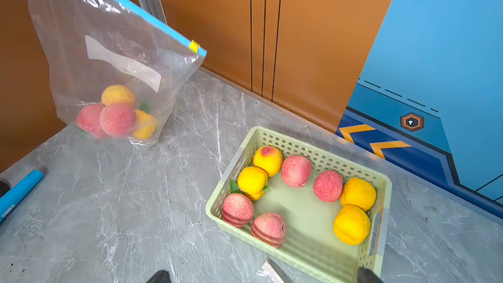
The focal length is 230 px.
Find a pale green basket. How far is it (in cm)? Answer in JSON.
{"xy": [313, 250], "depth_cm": 44.4}
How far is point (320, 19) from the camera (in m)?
0.456
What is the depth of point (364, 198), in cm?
44.3
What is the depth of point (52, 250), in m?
0.436
